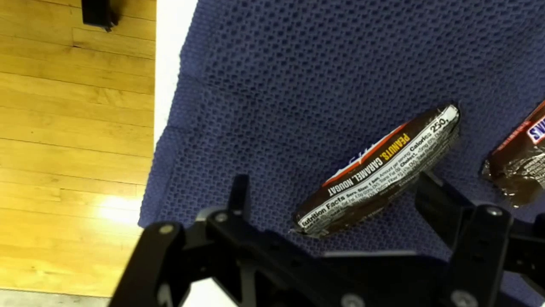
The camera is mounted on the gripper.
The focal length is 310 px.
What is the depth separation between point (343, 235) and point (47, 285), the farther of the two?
1.104 metres
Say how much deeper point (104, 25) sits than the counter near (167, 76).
0.702 metres
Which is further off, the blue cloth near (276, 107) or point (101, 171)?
Point (101, 171)
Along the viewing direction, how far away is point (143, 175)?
1.156 metres
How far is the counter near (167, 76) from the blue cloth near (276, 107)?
0.068 metres
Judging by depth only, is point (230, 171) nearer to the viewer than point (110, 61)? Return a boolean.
True
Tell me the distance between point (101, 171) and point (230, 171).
1.115 metres
